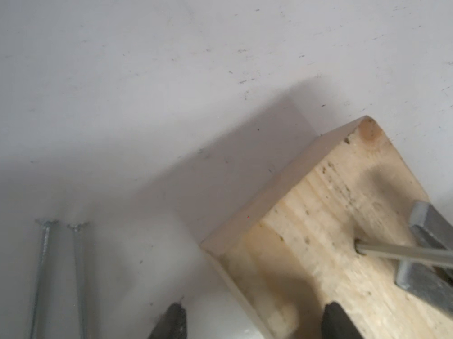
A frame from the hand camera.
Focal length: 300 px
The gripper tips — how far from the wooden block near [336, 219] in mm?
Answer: ~41 mm
